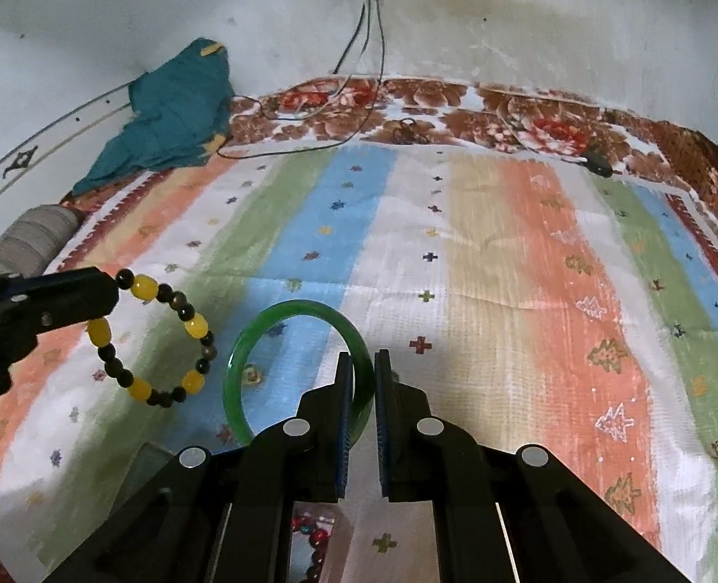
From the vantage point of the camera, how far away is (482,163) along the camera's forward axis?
55.3cm

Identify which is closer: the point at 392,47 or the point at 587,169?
the point at 587,169

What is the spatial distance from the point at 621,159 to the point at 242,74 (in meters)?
1.11

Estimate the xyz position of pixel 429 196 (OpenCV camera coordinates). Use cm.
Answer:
(10.4, -14.1, 47.7)

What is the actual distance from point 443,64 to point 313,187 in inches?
22.75

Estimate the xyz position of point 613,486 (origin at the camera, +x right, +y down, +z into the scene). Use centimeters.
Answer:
(19.8, 15.6, 17.2)

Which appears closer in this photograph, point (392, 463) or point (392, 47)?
point (392, 463)

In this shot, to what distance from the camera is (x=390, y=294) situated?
0.34m

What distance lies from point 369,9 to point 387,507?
1024 mm

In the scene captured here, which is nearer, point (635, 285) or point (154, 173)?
point (635, 285)

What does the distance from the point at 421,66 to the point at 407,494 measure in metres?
0.97

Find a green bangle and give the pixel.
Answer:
(261, 326)

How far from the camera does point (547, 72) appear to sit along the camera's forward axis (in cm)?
65.5

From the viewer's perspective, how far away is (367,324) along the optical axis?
0.32m

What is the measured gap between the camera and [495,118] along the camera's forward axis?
66.7cm

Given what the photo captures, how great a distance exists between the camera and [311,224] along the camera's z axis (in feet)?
1.48

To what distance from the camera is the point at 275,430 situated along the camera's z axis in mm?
77

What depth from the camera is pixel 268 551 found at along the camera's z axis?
0.04 m
